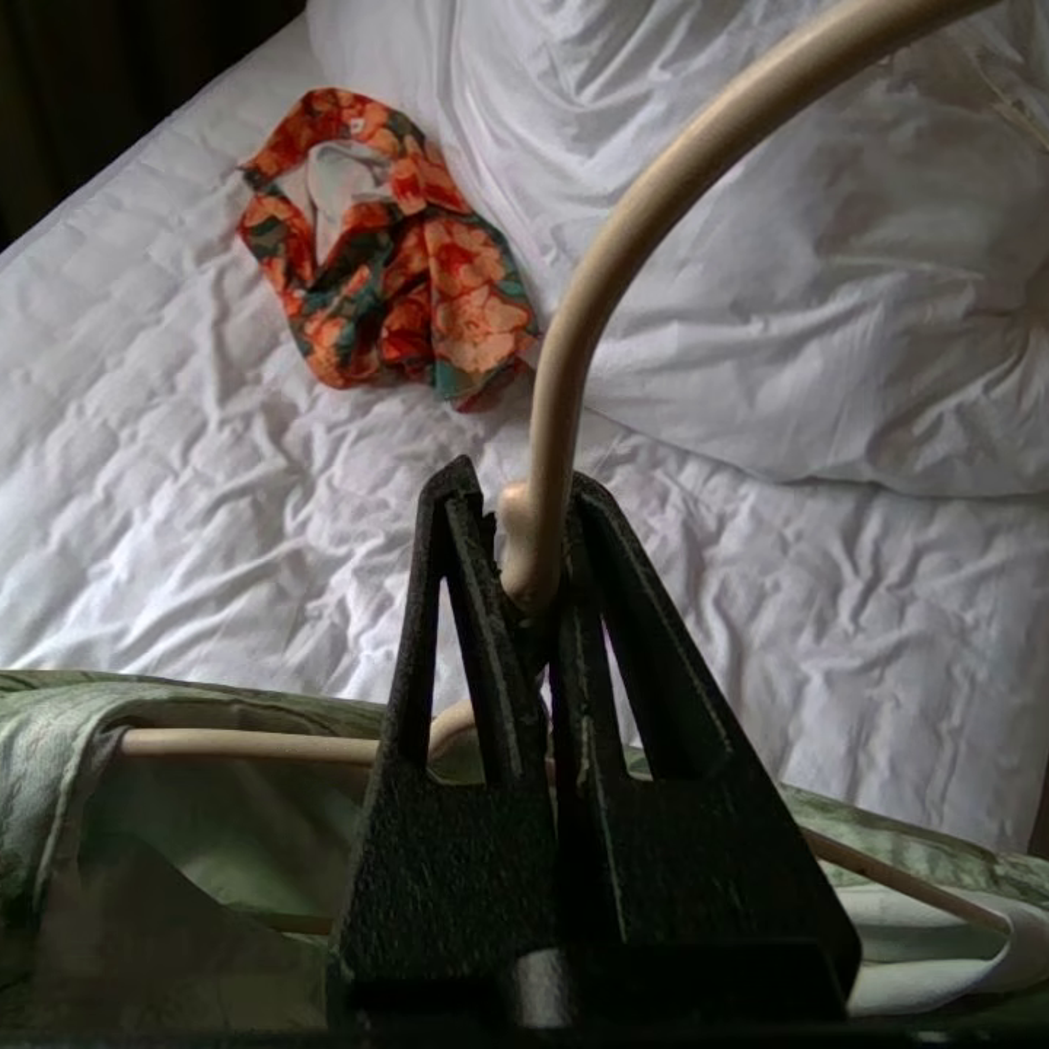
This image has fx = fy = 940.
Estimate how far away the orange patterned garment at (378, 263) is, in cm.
98.8
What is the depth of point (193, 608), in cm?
82.4
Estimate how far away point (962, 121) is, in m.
0.867
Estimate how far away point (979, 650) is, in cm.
88.2
